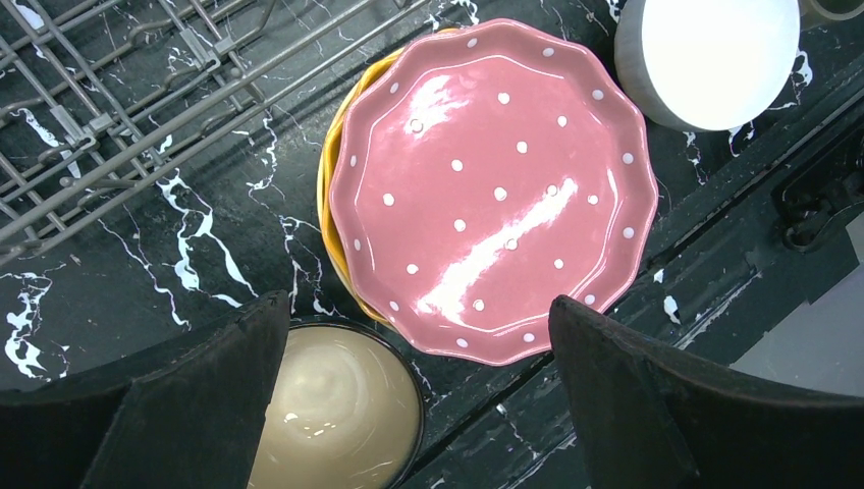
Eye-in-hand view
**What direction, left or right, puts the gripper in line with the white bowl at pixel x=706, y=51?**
right

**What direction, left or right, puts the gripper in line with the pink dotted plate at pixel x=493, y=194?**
right

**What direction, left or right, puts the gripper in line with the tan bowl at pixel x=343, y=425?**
left

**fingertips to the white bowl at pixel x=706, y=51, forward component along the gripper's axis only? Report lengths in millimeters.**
184 mm

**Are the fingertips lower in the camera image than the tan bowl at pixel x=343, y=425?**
no

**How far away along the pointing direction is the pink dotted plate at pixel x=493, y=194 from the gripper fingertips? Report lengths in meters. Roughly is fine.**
0.11 m

